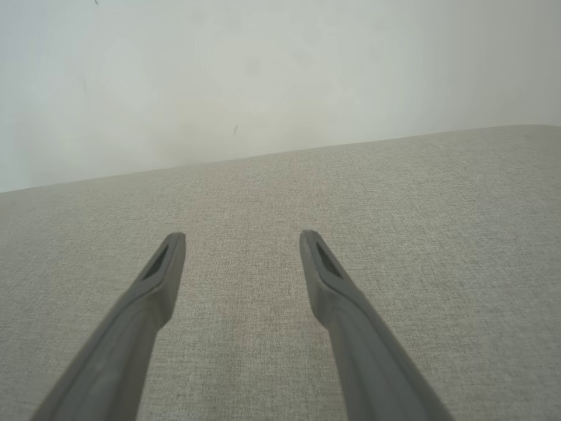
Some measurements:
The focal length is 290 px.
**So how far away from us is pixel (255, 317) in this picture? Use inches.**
Looks like 6.8 inches.

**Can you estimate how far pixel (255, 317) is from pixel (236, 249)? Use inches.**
2.6 inches

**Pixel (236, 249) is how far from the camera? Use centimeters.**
Estimated at 22.7 centimeters.

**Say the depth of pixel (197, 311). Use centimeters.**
18.1 centimeters, roughly.

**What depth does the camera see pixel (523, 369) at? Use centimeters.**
Close to 13.7 centimeters.

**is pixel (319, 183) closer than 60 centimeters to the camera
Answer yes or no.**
Yes.

